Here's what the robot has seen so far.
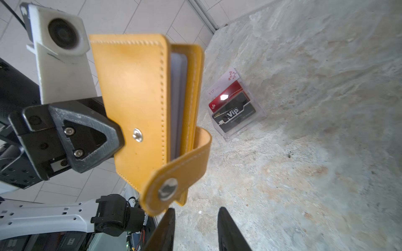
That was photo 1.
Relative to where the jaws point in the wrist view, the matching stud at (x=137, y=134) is 4 centimeters up.
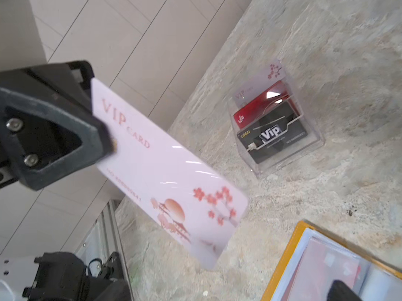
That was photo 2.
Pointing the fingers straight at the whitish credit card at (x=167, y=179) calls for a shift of 2 centimeters left and 3 centimeters up.
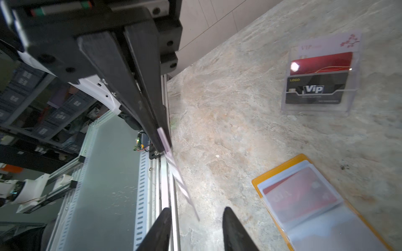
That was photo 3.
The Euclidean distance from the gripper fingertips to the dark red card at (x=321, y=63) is 34 centimeters.
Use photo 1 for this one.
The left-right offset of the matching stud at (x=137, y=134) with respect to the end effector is 4 centimeters left.
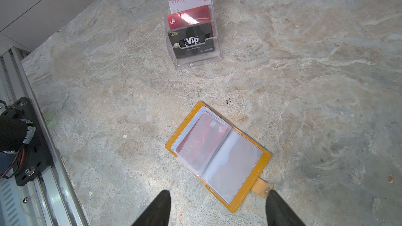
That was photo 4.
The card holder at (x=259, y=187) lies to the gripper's right.
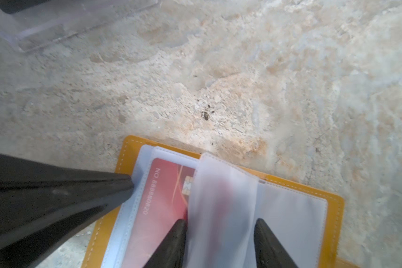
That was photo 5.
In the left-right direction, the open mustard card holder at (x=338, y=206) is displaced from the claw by 9 centimeters right.
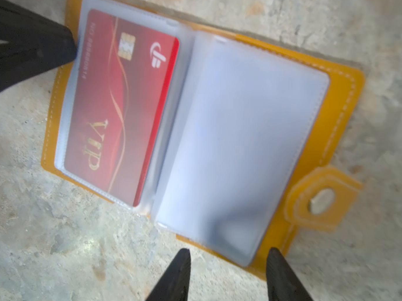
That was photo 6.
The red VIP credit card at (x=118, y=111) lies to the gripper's left.
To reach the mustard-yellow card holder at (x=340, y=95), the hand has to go right.
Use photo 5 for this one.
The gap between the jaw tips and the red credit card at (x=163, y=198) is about 4 centimeters.
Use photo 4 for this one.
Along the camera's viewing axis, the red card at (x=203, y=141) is 28 centimeters out.
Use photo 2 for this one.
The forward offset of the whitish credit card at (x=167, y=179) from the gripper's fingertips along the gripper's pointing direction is 3 centimeters.
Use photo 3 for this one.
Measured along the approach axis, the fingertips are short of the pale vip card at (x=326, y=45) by 24 centimeters.
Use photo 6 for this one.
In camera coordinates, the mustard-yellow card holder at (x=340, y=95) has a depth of 9 centimeters.
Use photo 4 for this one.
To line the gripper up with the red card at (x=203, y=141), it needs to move 2 centimeters left.
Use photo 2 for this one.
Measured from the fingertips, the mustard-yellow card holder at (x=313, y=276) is 19 centimeters away.
